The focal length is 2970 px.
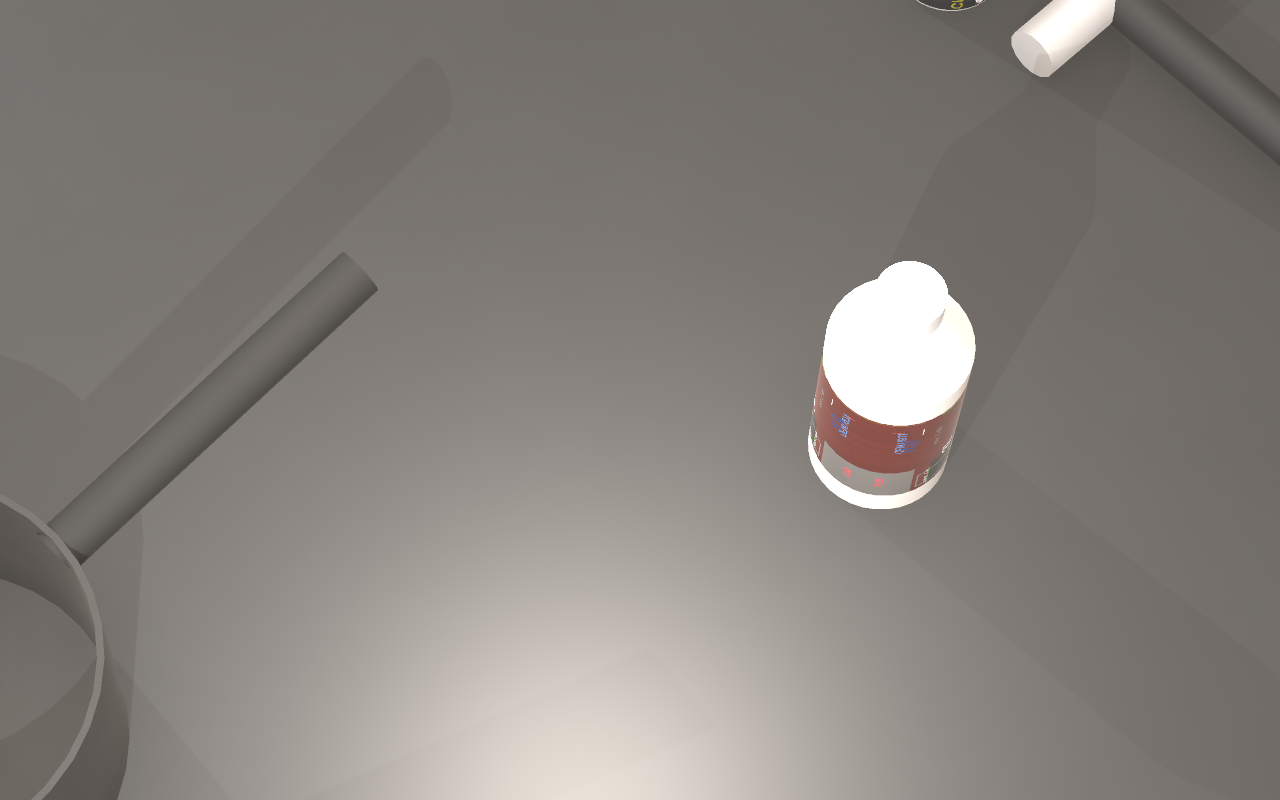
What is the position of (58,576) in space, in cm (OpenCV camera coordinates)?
(-24.6, 7.5, 125.5)

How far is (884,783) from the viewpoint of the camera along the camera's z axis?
1275 mm

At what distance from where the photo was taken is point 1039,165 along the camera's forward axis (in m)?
1.412

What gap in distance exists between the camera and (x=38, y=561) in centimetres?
126.0

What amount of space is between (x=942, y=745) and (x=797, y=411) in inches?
6.70

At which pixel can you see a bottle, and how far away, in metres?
[890, 388], 1.236 metres

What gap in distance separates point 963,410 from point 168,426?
0.366 meters

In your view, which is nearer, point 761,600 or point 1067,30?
point 761,600

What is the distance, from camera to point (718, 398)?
4.443 ft

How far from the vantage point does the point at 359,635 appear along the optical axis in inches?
51.17

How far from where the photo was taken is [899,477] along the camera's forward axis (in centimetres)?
130.2

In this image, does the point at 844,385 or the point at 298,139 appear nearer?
the point at 844,385

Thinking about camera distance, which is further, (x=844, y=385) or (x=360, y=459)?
(x=360, y=459)

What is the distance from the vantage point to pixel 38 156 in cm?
140.3

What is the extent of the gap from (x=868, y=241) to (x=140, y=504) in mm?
374

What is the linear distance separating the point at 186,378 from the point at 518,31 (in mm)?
240

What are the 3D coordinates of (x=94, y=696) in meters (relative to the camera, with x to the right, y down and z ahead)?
(-0.217, 0.118, 1.184)

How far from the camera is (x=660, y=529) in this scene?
52.17 inches
